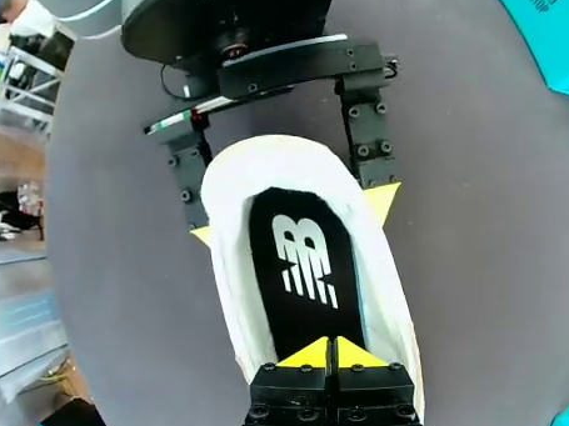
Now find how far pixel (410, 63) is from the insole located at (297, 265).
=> It comes to 0.191 meters.
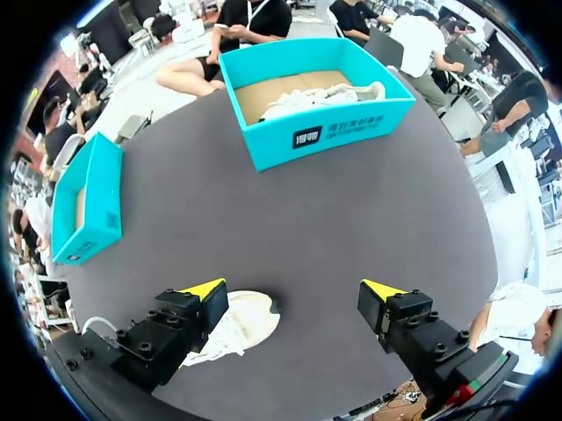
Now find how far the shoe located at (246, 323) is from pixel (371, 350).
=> It comes to 0.278 meters.
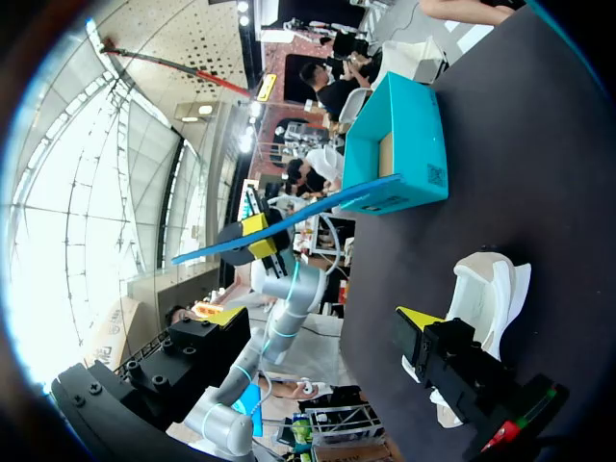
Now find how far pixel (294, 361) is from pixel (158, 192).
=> It comes to 5.940 meters.
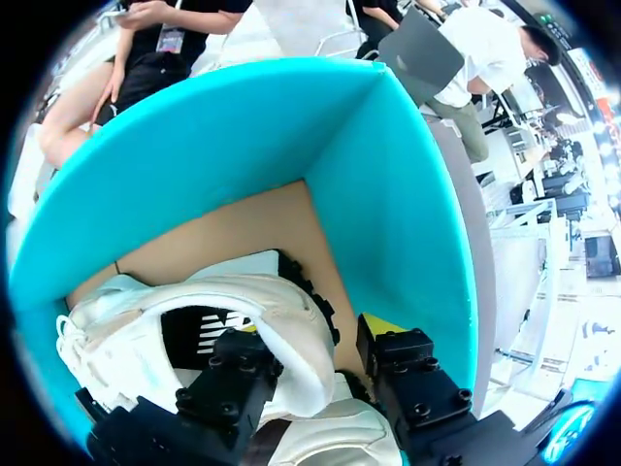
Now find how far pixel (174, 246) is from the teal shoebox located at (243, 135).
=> It comes to 0.130 meters.
